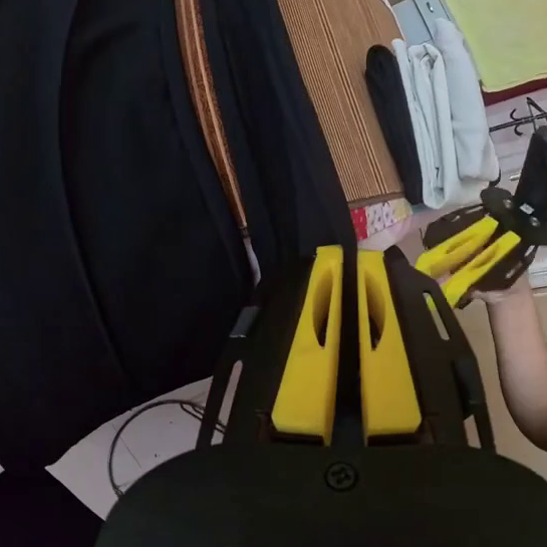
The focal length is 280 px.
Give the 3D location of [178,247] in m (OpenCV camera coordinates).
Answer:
(-0.088, -0.022, 0.257)

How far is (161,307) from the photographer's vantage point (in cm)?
24.4

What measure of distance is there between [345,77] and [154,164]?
520 millimetres

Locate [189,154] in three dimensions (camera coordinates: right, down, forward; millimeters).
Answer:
(-88, -114, 266)

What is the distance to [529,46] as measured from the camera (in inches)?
42.64

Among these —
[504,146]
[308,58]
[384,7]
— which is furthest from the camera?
[504,146]

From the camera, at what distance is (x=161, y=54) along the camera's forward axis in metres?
0.239

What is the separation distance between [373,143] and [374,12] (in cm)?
69.9

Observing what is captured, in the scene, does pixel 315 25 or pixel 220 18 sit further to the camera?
pixel 315 25

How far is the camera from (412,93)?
511 millimetres

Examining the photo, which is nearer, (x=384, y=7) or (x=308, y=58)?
(x=308, y=58)

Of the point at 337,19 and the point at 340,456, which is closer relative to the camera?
the point at 340,456

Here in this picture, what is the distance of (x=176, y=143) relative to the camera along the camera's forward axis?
258 mm

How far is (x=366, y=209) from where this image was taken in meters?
0.521

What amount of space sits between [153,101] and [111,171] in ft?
0.274

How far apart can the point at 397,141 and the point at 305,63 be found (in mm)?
303

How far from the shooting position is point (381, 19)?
29.94 inches

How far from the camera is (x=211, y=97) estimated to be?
29.3cm

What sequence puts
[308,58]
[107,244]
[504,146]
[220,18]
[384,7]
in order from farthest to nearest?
[504,146] → [384,7] → [308,58] → [220,18] → [107,244]

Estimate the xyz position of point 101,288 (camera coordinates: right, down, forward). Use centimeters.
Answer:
(-14.0, 1.3, 21.4)

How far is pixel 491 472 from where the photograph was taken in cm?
3.8

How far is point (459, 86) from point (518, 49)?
6.697 ft

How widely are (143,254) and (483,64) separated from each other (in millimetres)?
2610
